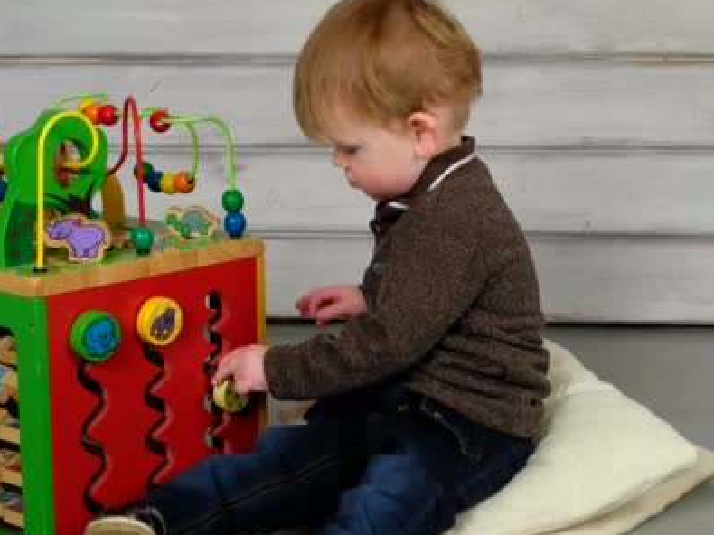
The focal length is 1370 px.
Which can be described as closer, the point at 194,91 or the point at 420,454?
the point at 420,454

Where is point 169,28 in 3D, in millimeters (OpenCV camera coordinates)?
(-330, -421, 2395)

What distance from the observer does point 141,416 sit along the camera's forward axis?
4.70 feet

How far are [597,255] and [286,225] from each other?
1.83ft

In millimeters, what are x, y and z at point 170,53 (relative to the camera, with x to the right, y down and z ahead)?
(-328, -377, 2403)

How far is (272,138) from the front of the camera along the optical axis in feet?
7.95

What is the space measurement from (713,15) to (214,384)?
1.28m

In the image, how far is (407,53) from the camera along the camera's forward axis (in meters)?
1.41

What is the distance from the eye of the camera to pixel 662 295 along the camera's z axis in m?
2.47

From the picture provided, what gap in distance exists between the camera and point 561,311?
248 centimetres

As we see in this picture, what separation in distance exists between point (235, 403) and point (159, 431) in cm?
10

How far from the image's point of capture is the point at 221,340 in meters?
1.53

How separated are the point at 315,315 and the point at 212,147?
0.83 m

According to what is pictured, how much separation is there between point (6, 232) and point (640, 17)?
1.37m

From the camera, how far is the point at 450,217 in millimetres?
1422

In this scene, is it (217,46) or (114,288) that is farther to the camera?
(217,46)

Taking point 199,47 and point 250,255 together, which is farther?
point 199,47

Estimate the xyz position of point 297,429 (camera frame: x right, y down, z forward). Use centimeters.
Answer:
(-6, 17, 146)

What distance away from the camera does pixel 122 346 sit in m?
1.39

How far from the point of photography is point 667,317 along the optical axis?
2.48 m

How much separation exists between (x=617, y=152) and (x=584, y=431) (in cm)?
93
